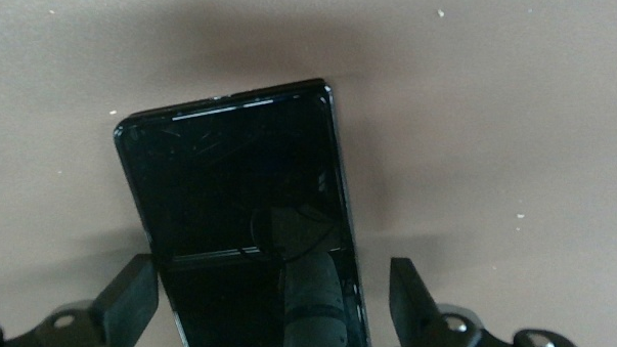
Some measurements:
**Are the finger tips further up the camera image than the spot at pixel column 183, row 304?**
yes

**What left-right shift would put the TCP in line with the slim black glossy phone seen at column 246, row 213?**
0.009m left

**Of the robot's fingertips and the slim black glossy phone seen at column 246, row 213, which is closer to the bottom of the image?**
the robot's fingertips

